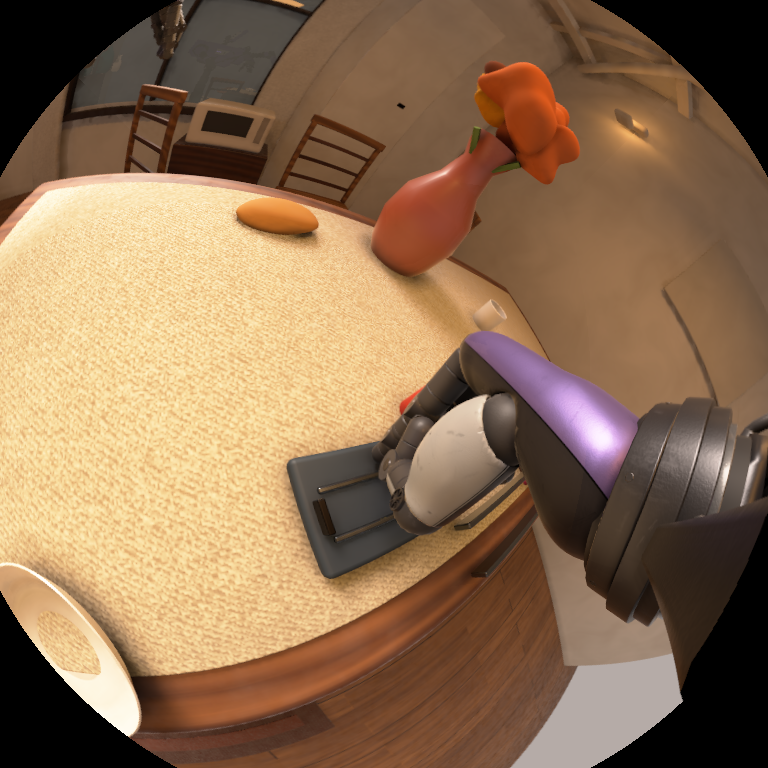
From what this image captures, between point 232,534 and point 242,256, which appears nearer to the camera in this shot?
point 232,534

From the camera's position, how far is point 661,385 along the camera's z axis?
3.209ft

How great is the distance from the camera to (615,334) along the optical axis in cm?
122.0

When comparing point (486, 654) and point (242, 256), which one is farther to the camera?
point (486, 654)

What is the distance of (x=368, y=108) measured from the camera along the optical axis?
4.178 ft

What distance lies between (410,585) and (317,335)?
14.21 inches

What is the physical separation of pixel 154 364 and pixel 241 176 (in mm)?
1596

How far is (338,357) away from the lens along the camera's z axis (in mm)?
371

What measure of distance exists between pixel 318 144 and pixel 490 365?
96.76 inches

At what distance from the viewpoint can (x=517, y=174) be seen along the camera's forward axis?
154.6 centimetres

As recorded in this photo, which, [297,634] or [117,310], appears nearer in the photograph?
[297,634]

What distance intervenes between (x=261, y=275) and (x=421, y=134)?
258.3 centimetres

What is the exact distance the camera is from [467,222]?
48.7cm

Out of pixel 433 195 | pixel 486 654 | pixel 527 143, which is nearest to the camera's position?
pixel 527 143

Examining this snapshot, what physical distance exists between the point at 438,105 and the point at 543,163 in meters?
2.327

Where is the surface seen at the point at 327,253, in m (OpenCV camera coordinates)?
(-0.115, -0.266, 0.483)

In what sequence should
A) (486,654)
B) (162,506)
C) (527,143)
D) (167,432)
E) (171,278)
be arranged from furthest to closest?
(486,654)
(527,143)
(171,278)
(167,432)
(162,506)

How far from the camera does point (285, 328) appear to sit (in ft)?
1.114

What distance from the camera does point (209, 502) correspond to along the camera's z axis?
19.1cm

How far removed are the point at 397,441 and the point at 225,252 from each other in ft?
1.274

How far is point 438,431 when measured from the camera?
0.137m

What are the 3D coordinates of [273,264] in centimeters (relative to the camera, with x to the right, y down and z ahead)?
(-18.5, -20.0, 38.3)

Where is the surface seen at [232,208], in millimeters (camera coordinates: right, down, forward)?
(-308, -357, 388)
